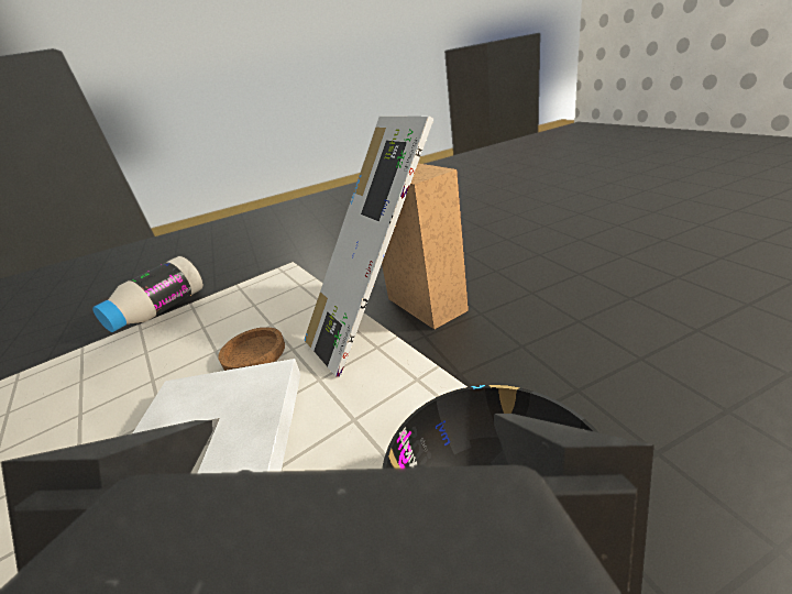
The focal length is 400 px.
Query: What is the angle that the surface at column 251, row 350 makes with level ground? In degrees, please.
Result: 0
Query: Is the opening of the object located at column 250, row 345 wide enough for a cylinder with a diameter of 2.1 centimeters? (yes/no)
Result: Yes
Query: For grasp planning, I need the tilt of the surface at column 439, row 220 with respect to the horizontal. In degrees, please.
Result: 90
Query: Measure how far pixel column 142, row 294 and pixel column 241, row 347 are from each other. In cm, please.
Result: 14.1
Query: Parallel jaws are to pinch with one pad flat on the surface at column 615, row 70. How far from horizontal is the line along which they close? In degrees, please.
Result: 0
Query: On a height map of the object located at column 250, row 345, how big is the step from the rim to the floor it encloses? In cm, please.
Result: 0.7
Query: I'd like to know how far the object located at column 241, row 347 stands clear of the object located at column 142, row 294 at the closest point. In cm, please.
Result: 12.5
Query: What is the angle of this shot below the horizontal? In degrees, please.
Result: 30
